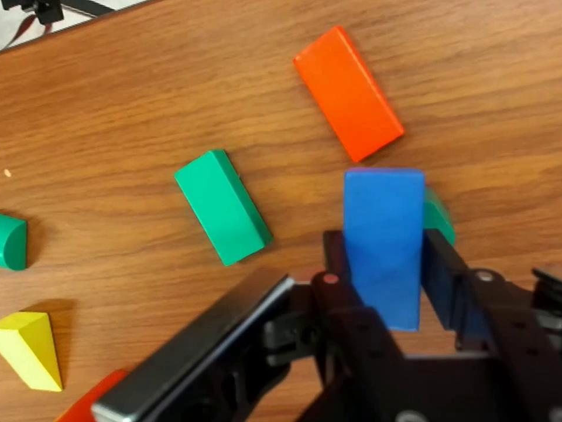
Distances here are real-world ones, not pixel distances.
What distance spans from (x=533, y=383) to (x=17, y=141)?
321 mm

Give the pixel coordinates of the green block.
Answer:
(438,219)

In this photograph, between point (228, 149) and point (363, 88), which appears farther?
point (228, 149)

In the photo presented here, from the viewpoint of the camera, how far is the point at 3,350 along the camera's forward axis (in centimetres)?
31.4

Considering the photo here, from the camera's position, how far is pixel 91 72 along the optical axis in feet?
0.880

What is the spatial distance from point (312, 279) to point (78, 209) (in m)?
0.220

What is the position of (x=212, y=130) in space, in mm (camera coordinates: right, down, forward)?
(-39, -46, 251)

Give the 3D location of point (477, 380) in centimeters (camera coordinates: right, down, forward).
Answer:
(4.1, 3.5, 8.6)

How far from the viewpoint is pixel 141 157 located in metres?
0.270

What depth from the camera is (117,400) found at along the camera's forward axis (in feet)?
0.274

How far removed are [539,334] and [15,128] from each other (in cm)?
31.8

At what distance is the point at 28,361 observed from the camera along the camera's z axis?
0.314 metres

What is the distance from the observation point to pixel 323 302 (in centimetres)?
11.3

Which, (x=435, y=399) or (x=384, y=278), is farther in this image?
(x=384, y=278)

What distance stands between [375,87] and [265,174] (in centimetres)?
8.0

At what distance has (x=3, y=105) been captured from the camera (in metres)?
0.294

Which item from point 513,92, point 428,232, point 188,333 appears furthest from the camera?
point 513,92

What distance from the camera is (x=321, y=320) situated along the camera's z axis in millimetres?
113
